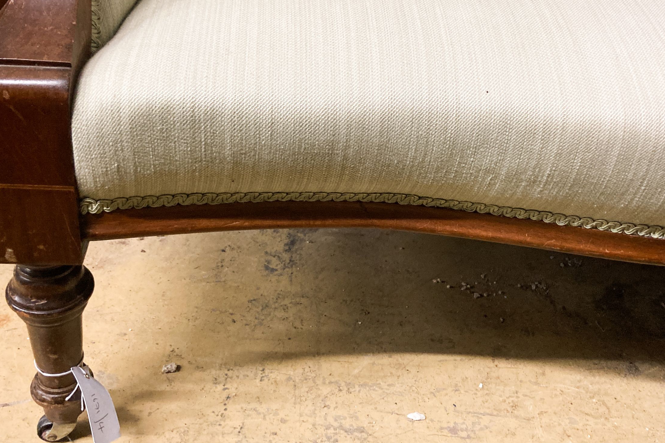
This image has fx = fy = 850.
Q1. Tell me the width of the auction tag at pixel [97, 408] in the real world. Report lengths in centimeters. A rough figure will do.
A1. I'd say 3 cm.

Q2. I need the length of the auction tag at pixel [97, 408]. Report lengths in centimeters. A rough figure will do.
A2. Somewhere around 8 cm.

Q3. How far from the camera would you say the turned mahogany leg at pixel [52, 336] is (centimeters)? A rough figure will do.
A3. Looks like 78 cm.

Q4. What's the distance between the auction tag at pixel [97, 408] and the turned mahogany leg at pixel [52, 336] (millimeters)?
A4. It comes to 84 mm.

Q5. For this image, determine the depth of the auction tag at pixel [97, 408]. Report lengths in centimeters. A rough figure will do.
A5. The depth is 80 cm.

